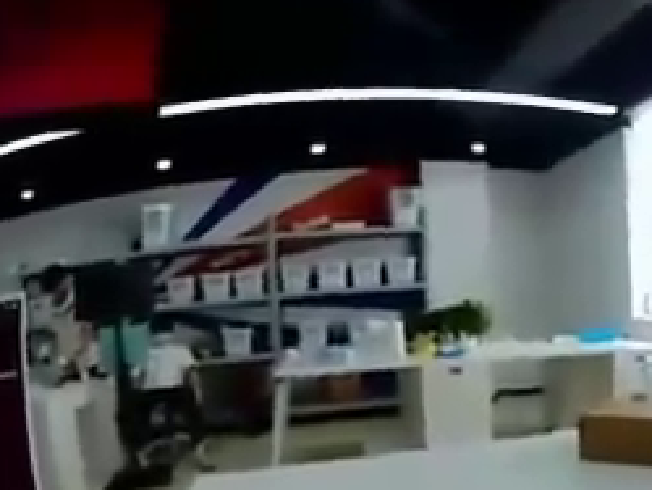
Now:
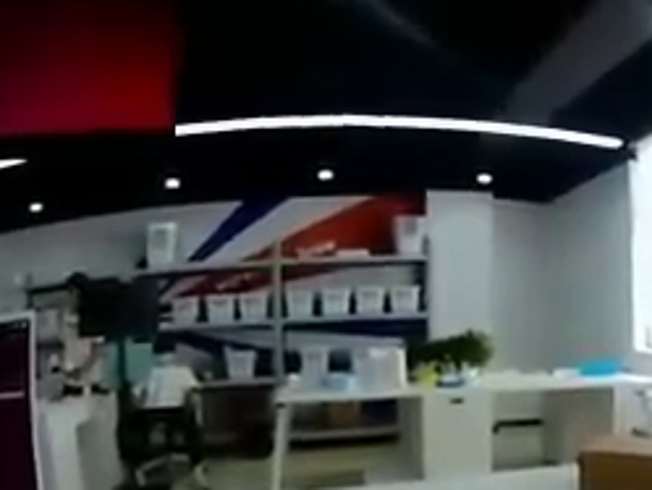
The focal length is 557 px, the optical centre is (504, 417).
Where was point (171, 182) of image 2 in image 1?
[162, 163]
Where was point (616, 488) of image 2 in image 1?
[617, 452]
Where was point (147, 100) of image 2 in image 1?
[133, 81]
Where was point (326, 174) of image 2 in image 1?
[318, 148]
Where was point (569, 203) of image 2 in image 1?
[565, 171]
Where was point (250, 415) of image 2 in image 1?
[249, 391]
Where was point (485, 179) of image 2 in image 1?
[479, 149]
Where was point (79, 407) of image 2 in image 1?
[78, 391]
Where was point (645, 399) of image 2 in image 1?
[644, 365]
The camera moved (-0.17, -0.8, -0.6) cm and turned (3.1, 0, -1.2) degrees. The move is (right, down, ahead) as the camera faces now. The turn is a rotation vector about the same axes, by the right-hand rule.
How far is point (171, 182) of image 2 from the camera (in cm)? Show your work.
In image 1: (162, 163)
Lens distortion: too large to triangulate
Estimated depth ≈ 464.6 cm
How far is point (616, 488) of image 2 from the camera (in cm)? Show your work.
In image 1: (617, 452)
Lens distortion: small
Corrected for the turn = (617, 452) rotated by (-3.1, 0, 1.2) degrees = (616, 485)
Parallax in y = 485 - 488 = -3 px, too small to triangulate
Estimated depth ≈ 99.8 cm
